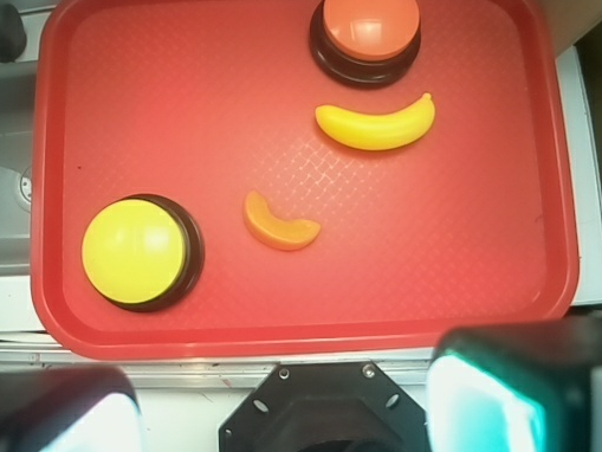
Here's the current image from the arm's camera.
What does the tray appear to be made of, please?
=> It appears to be made of plastic.
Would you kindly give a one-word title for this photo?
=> Tray
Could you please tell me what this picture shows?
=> A red tray seen from above holds two round buttons with dark bases, a toy banana and a small curved orange piece, with parts of a gripper at the bottom edge.
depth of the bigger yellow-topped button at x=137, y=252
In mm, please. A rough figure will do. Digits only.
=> 252
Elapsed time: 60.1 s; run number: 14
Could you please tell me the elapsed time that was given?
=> 60.1 s
